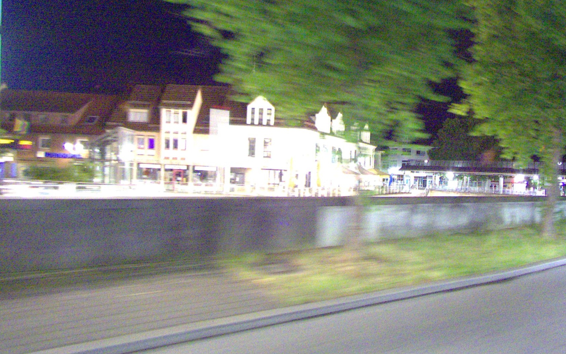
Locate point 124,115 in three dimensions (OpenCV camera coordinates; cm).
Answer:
(-1756, -660, 4105)

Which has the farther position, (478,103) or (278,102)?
(478,103)

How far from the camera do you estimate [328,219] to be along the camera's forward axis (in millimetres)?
7596

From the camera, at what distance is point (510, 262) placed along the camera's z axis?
6369 millimetres

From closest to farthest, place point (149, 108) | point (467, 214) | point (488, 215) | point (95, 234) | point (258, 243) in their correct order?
1. point (95, 234)
2. point (258, 243)
3. point (467, 214)
4. point (488, 215)
5. point (149, 108)

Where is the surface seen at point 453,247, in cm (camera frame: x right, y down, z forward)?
(371, 147, 751)

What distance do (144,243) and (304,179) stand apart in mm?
41691

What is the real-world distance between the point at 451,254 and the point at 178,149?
118ft

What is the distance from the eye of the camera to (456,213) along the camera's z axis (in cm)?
986

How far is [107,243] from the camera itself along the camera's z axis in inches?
217

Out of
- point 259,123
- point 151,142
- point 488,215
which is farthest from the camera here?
point 151,142

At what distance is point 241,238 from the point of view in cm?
651

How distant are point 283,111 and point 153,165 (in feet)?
116

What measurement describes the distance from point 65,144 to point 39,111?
497 cm

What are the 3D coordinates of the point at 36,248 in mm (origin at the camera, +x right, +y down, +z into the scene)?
(-3402, 950, 5124)

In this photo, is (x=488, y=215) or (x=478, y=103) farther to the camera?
(x=488, y=215)

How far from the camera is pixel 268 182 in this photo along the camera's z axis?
4238 cm

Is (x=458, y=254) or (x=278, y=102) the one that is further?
(x=278, y=102)

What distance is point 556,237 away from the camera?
29.9 ft

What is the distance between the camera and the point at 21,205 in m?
5.03

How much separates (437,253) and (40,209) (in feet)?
22.3

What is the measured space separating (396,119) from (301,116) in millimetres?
3159

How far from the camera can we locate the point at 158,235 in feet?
19.1
